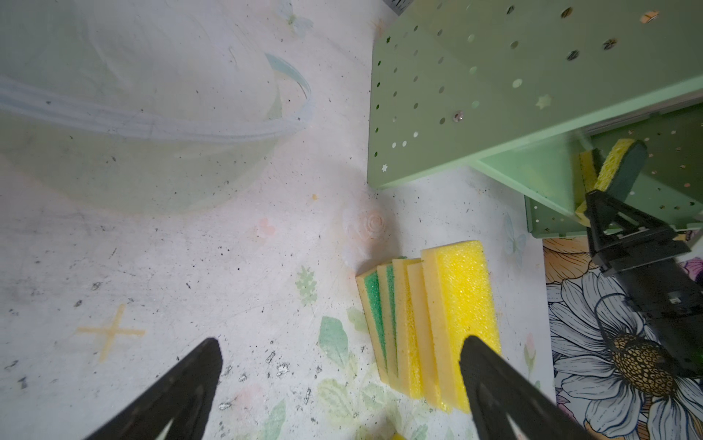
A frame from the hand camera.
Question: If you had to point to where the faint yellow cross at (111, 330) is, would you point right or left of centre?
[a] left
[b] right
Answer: a

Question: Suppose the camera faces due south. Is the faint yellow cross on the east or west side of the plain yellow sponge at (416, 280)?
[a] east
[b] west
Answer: a

